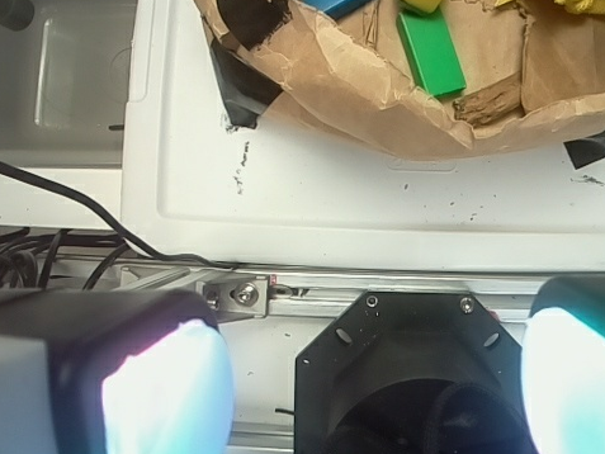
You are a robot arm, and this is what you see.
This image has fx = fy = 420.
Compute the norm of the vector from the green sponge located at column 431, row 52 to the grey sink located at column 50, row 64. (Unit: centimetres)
30.6 cm

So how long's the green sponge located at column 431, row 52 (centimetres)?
5.8 cm

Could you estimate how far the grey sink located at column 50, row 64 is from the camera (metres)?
0.326 m

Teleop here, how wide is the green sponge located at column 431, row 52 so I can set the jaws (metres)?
0.031 m

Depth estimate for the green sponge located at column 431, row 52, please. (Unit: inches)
10.6 in

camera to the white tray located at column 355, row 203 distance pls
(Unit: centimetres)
27.7 cm

